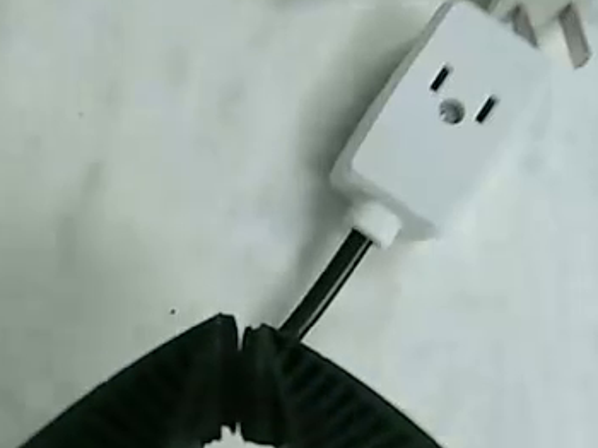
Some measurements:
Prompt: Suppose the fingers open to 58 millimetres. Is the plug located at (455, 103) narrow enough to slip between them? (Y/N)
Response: Y

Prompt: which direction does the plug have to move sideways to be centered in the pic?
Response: left

